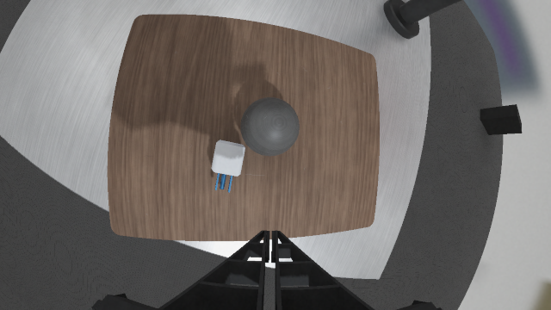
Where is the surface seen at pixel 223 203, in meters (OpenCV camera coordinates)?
(-0.055, 0.052, 0.214)

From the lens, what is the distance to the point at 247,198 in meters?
0.222

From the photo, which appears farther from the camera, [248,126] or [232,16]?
[232,16]

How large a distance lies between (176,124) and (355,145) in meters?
0.220

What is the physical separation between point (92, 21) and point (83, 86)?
3.69 inches

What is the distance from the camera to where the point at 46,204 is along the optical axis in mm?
608

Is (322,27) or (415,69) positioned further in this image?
(415,69)

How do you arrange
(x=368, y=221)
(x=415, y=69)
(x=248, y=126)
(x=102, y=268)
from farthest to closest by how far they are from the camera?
(x=102, y=268) → (x=415, y=69) → (x=368, y=221) → (x=248, y=126)

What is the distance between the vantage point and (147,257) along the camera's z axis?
79.5cm

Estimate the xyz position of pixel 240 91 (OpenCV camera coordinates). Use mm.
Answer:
(-38, -69, 219)

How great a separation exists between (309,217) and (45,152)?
346 millimetres

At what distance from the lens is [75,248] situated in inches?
26.02

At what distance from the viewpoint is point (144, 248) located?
2.599 ft

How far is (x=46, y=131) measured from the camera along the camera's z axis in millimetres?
145

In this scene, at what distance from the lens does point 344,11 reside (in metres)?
0.265

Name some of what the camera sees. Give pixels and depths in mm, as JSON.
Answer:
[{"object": "ball", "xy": [269, 127], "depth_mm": 172}, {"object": "charger", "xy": [227, 161], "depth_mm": 187}]

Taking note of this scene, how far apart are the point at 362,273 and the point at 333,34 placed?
0.362 metres

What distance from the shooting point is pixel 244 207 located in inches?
8.70
